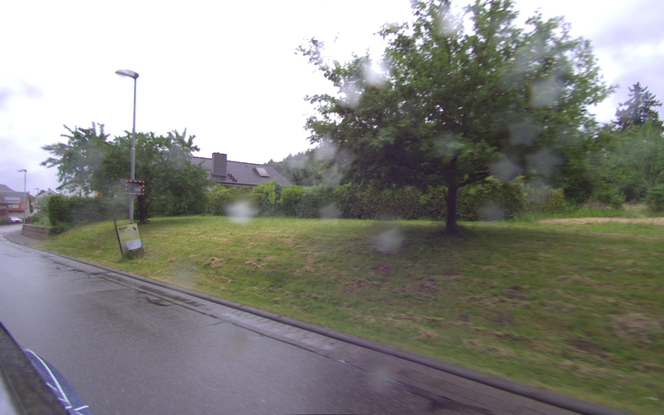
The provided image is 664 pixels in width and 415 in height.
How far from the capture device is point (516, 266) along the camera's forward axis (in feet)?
18.7

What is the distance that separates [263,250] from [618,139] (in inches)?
324

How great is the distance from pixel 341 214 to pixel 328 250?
29.2 ft

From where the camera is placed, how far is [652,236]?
6756 mm

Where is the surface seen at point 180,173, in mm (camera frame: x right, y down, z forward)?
(-8113, -1772, 19162)

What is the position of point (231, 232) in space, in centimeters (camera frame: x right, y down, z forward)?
(-355, 93, 1286)

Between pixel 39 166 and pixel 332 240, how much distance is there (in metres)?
15.9

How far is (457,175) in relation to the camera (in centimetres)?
735

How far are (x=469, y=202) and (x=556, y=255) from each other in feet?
24.5

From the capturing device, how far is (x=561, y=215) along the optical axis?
14223 millimetres

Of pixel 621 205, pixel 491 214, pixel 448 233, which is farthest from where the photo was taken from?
pixel 621 205

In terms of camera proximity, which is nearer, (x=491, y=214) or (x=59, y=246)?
(x=491, y=214)

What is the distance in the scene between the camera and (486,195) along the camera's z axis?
498 inches

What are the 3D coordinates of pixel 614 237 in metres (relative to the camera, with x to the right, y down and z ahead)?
(5.34, 0.57, 6.41)

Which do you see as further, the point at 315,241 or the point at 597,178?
the point at 315,241

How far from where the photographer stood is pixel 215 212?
26425mm

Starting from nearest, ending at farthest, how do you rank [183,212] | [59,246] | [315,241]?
1. [315,241]
2. [59,246]
3. [183,212]

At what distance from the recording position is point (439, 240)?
755cm

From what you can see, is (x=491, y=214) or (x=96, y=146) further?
(x=96, y=146)

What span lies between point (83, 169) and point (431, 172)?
15.9 metres

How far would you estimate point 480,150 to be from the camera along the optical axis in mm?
5890

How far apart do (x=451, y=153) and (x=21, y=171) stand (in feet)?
148

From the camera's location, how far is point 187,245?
11887mm
